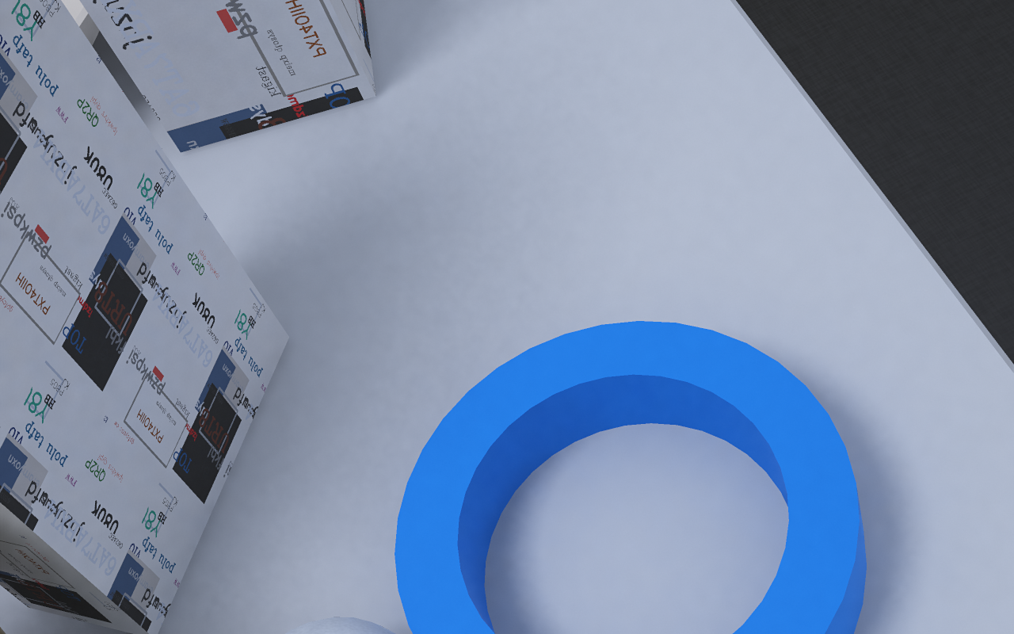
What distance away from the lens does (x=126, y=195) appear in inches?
14.39

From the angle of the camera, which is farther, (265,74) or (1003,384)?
(265,74)

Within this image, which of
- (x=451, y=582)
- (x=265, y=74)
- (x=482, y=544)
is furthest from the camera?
(x=265, y=74)

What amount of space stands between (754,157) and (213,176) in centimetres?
16.4

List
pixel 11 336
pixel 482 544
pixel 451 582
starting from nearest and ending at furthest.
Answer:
pixel 11 336, pixel 451 582, pixel 482 544

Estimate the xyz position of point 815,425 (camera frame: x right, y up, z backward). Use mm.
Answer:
(70, -25, -362)

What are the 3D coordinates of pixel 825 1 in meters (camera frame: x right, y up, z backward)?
(0.280, 0.278, -1.406)

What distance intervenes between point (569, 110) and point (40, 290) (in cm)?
17.8

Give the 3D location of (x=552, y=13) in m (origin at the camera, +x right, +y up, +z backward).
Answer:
(0.014, 0.093, -0.487)

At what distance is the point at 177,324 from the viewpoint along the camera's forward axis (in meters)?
0.39

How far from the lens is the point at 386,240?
0.46 meters

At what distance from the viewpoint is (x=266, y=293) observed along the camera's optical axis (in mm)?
455

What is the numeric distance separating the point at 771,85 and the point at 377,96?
0.392 ft

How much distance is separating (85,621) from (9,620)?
0.90 inches

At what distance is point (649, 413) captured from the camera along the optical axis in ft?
1.30

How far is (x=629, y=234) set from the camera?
1.425 ft

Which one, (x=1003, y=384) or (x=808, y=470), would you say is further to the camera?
(x=1003, y=384)

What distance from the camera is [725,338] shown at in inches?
14.97

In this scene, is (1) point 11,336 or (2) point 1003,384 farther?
(2) point 1003,384

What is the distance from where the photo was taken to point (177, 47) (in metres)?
0.46

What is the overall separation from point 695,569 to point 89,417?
5.70 inches

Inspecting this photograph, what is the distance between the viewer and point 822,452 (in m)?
0.36

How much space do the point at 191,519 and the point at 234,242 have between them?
3.72 inches
